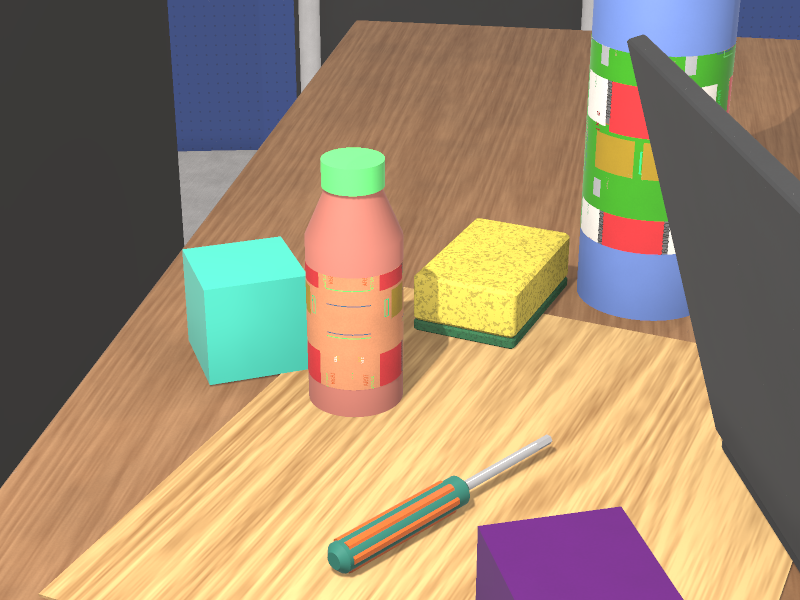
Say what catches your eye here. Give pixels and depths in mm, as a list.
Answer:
- bottle (354, 288): 672 mm
- sponge (491, 282): 764 mm

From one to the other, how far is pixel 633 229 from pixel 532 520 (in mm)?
288

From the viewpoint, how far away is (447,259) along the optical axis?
79.1cm

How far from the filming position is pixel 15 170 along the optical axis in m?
1.10

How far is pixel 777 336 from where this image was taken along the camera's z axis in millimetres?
497

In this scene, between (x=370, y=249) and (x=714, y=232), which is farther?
(x=370, y=249)

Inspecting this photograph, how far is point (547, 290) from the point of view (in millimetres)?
803

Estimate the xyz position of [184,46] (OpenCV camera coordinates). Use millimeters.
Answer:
(-541, -637, 3630)

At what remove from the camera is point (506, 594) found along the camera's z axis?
1.628 ft

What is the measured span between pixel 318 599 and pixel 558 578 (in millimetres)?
118

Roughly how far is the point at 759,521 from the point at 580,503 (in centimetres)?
7.7

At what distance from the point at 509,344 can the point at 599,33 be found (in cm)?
17.0

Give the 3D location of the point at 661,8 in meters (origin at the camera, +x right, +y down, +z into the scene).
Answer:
(0.131, -0.146, 0.726)

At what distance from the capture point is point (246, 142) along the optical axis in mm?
3749

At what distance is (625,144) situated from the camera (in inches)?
30.02

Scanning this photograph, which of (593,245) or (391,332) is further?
(593,245)

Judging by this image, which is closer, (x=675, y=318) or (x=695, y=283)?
(x=695, y=283)

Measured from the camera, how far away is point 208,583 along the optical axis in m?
0.58
